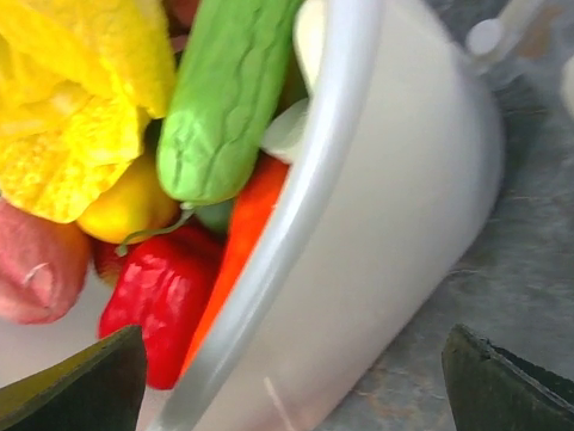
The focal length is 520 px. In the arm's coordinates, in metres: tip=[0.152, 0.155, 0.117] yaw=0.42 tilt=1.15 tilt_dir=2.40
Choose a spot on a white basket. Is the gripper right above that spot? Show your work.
White basket: pixel (388, 197)
Where the gripper would land: (293, 334)
Error right in the picture ≈ 0.016 m
Error up in the picture ≈ 0.043 m
Picture right, in the arm's axes = (cos(yaw), sin(yaw)) = (cos(0.42), sin(0.42)) = (0.913, 0.408)
Picture up, in the arm's axes = (-sin(yaw), cos(yaw)) = (-0.408, 0.913)
Move = error right × picture right + error up × picture up = 0.016 × (0.913, 0.408) + 0.043 × (-0.408, 0.913) = (-0.003, 0.046) m
Target = tip + move = (0.152, 0.155) + (-0.003, 0.046) = (0.149, 0.201) m
Distance to move = √((-0.003)² + 0.046²) = 0.046 m
Lined up (within 0.02 m)? 0.046 ≥ 0.02, so no
